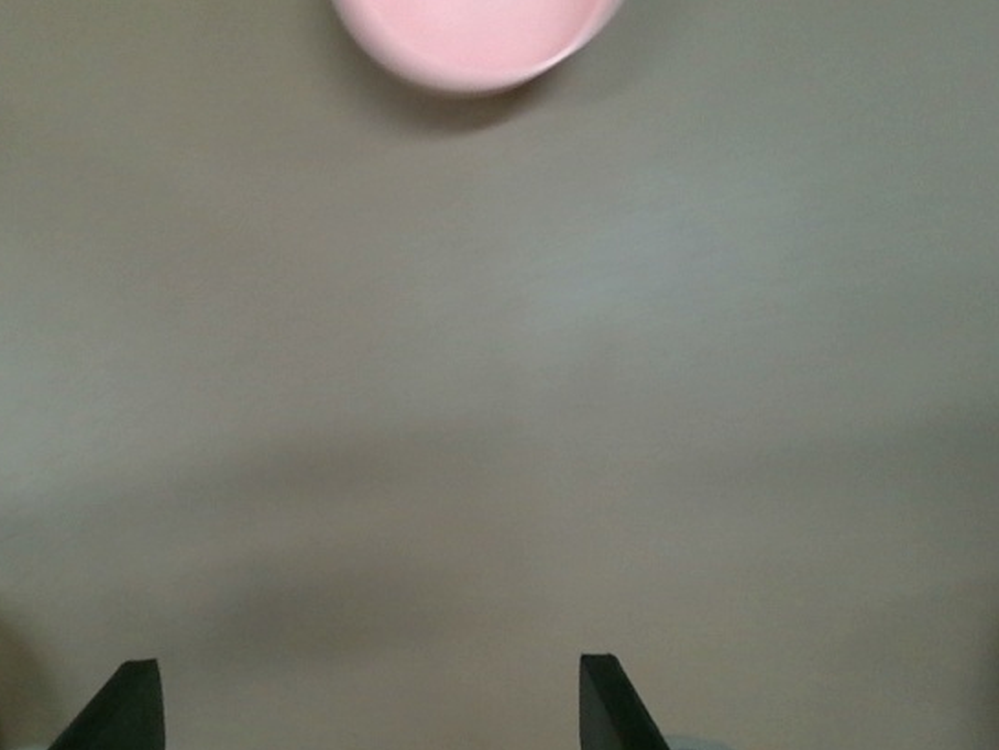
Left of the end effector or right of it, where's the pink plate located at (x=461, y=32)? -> Right.
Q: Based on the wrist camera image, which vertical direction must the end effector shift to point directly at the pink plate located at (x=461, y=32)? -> Up.
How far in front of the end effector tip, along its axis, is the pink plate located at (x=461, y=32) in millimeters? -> 224 millimeters.
